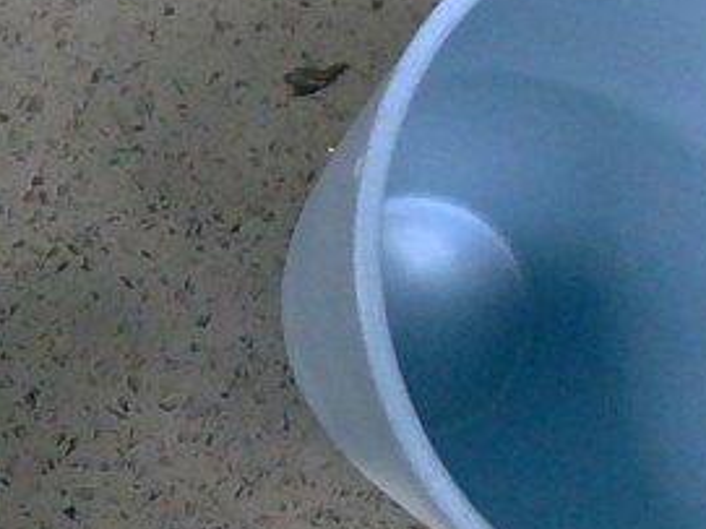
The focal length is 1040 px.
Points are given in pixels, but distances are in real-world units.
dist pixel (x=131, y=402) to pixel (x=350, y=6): 9.0 cm
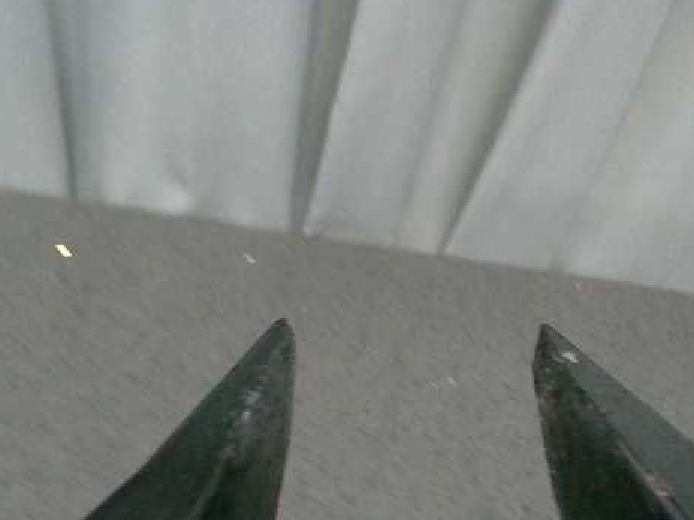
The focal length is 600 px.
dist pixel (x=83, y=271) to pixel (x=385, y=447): 25.3 cm
